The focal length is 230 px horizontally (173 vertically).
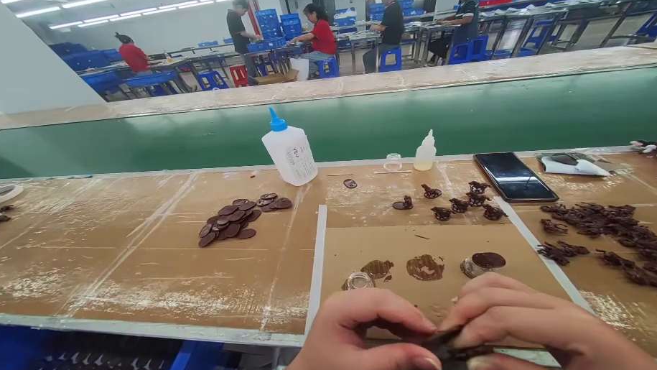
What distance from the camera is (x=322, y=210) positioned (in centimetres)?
42.6

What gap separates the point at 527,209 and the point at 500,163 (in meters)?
0.146

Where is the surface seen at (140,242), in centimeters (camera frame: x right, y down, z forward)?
(-35.1, 14.3, 42.3)

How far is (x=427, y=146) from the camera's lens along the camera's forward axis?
433 mm

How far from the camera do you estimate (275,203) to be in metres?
0.457

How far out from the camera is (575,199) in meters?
0.372

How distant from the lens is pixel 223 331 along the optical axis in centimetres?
28.1

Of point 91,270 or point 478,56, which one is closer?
point 91,270

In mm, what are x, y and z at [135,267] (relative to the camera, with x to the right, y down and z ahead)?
(-323, 183, 379)

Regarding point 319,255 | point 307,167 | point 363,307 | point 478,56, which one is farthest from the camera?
point 478,56

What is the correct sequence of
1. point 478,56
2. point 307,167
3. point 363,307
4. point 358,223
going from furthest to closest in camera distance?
point 478,56 > point 307,167 > point 358,223 > point 363,307

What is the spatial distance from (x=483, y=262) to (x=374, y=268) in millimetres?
131

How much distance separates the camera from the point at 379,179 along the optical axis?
1.566ft

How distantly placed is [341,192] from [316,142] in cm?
30.6

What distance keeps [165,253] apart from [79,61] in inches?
460.00

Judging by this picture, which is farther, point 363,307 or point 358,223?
point 358,223

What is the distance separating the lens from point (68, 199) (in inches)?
23.05

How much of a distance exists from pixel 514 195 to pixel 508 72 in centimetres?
97.1

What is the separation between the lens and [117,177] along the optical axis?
648 millimetres

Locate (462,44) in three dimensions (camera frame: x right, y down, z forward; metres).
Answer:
(1.821, -2.523, 3.093)

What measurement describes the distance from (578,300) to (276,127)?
496mm

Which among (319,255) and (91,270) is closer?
(319,255)

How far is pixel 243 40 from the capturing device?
3146 millimetres
